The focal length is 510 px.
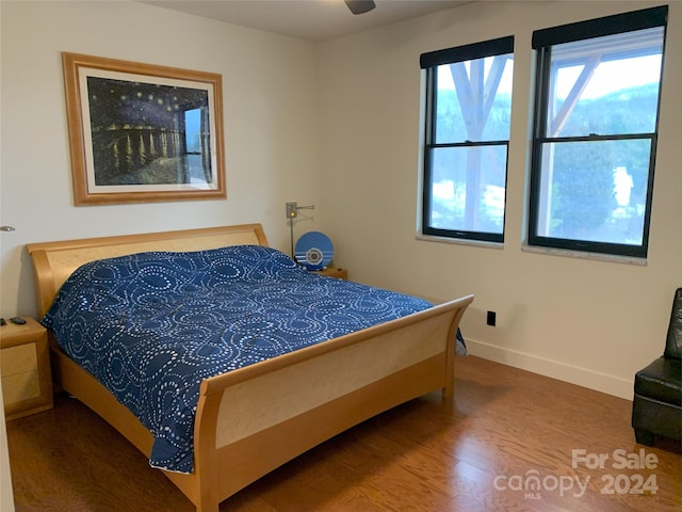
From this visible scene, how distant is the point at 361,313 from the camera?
282 cm

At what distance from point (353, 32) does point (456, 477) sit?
349 centimetres

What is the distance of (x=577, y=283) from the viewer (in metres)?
3.29

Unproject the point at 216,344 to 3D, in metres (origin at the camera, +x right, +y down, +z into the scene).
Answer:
(-0.56, 0.40, 2.31)

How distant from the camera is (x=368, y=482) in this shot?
2.32 meters

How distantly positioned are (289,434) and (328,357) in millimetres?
375

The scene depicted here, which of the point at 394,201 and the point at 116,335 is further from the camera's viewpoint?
the point at 394,201

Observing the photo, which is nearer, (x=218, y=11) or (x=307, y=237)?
(x=218, y=11)

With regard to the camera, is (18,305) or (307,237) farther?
(307,237)

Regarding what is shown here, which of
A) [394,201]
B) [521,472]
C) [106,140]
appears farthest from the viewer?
[394,201]

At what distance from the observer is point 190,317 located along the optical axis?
107 inches

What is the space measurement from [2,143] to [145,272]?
112 centimetres

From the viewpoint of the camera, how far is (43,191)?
10.7 ft

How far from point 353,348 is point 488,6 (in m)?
2.55

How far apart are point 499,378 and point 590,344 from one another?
617 millimetres

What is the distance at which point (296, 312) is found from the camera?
9.32 feet

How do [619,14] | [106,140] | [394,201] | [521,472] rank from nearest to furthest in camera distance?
1. [521,472]
2. [619,14]
3. [106,140]
4. [394,201]

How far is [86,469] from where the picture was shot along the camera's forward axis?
242 cm

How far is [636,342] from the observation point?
10.1 ft

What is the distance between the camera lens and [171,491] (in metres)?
2.25

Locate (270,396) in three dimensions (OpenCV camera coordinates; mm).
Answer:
(-295, 583, 2133)

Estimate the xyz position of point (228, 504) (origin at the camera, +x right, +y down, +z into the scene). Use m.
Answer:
(-0.48, 1.06, 2.18)

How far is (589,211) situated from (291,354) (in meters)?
2.24
